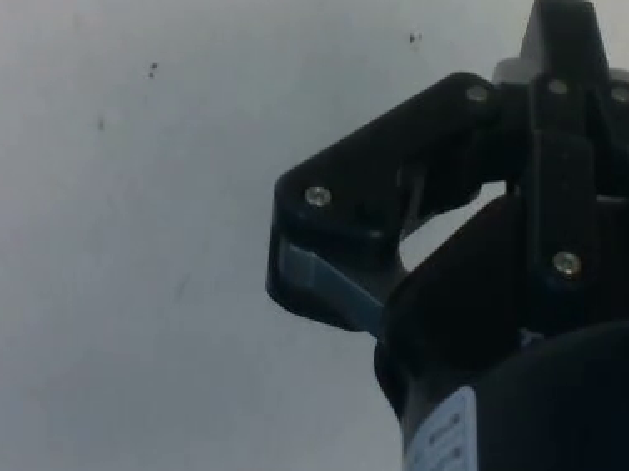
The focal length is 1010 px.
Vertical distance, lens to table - 37 cm
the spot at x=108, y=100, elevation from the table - 0 cm
